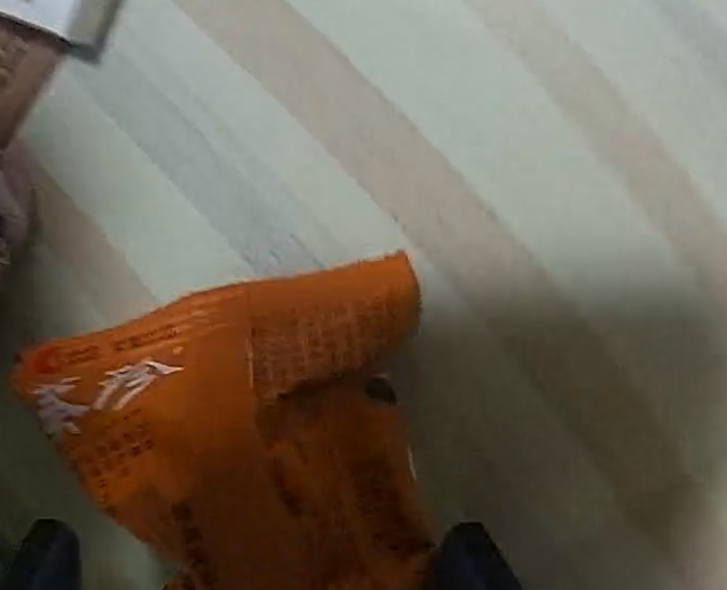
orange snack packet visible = True
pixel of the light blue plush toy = Not visible
